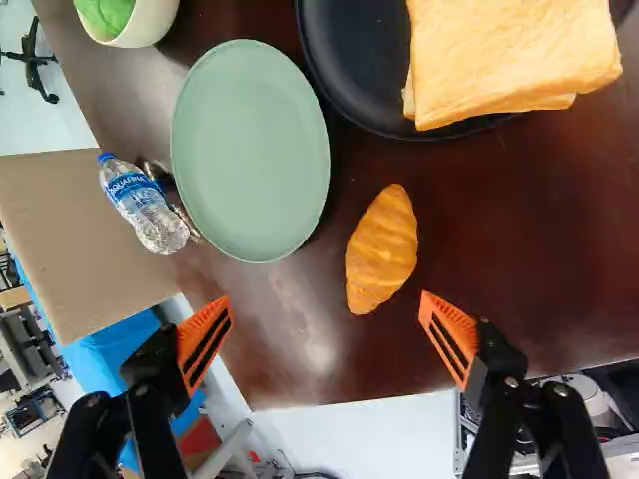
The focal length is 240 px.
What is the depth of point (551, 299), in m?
0.21
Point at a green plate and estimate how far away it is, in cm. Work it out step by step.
Location: (251, 150)
Opposite edges: (251, 40), (251, 262)
Size in the image = 262 − 40 = 222 px
True size ≈ 25.4 cm
Distance from the camera = focal length × true size ÷ size in the image = 240 × 25.4 ÷ 222 = 27.5 cm
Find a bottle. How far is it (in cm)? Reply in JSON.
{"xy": [145, 209], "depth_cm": 35.7}
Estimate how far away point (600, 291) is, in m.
0.19
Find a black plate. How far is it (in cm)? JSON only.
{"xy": [358, 70], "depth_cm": 21.9}
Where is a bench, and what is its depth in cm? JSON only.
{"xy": [509, 240], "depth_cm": 20.9}
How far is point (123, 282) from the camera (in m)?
0.62
